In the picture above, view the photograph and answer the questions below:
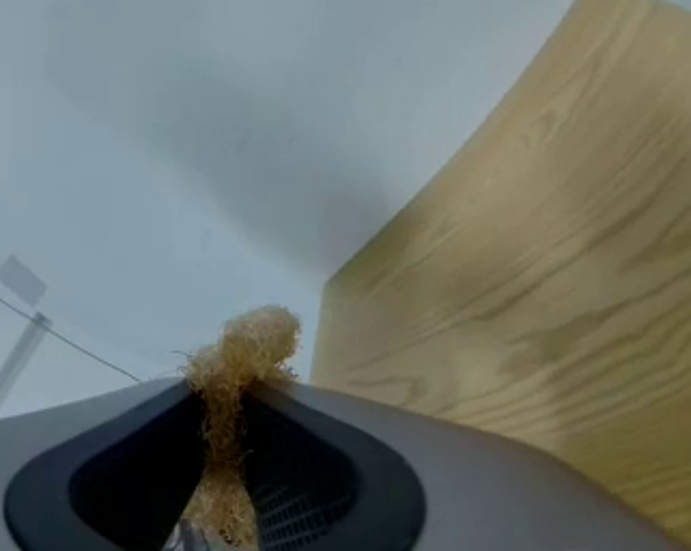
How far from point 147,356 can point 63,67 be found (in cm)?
93.6

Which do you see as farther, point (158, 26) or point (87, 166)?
point (87, 166)

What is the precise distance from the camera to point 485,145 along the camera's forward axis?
1.173 feet

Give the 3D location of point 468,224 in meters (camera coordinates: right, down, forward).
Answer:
(0.129, -0.049, 0.353)

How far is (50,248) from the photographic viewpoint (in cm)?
58.5

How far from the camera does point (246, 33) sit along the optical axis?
267 mm

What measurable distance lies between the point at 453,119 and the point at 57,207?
70.8 cm

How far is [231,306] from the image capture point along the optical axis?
2.294 feet

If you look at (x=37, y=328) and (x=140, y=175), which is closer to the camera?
(x=140, y=175)

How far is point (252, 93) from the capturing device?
1.067 feet

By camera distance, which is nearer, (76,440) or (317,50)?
(76,440)

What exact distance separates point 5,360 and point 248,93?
3.501 ft

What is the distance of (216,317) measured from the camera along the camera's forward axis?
0.754 m

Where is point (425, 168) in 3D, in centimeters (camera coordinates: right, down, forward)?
(10.7, -13.2, 42.2)

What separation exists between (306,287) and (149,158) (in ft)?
1.201

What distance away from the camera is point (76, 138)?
348 mm

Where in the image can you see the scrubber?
[231,384]

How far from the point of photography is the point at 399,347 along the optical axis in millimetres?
376
